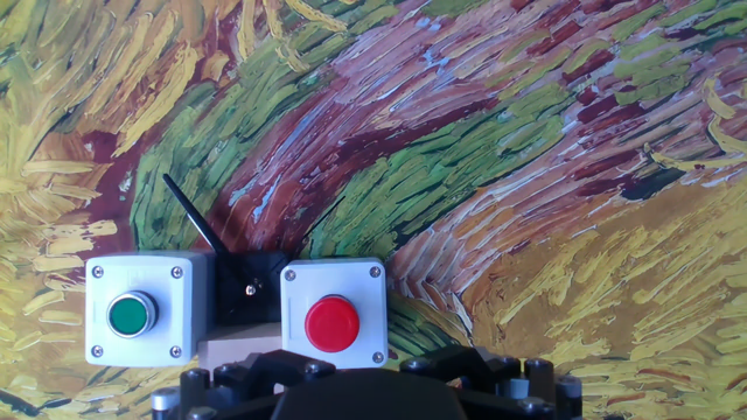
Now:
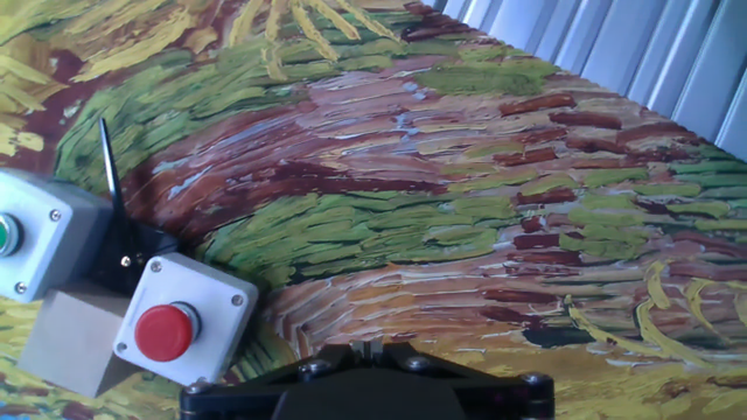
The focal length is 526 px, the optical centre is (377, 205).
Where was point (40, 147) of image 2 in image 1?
[114, 229]
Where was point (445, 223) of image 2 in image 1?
[510, 130]
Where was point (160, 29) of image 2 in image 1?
[173, 73]
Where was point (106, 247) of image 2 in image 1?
[222, 289]
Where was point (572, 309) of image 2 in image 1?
[654, 154]
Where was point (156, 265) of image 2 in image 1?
[289, 273]
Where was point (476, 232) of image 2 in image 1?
[542, 125]
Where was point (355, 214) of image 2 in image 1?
[426, 159]
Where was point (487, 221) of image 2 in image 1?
[546, 111]
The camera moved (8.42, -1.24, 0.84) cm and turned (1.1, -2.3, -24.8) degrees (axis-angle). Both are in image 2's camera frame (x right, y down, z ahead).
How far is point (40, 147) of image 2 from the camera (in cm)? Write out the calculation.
In image 1: (114, 229)
Lens distortion: small
Without the rotation = (114, 229) rotated by (-1.1, 2.3, 24.8) degrees = (151, 132)
Shift in x = 151 - 40 = 111 px
Pixels from centre = 151 - 377 = -226 px
Depth = (focal length * move right - pixels from centre * move ahead) / shift = (526 * 8.42 - (-226) * 0.84) / 111 = (4428.92 - (-189.84)) / 111 = 4618.76 / 111 = 41.6 cm
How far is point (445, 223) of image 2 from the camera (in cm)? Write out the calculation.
In image 1: (510, 130)
Lens distortion: small
Without the rotation = (510, 130) rotated by (-1.1, 2.3, 24.8) degrees = (549, 207)
Shift in x = 549 - 445 = 104 px
Pixels from centre = 549 - 377 = 172 px
Depth = (focal length * move right - pixels from centre * move ahead) / shift = (526 * 8.42 - 172 * 0.84) / 104 = (4428.92 - 144.48) / 104 = 4284.44 / 104 = 41.2 cm
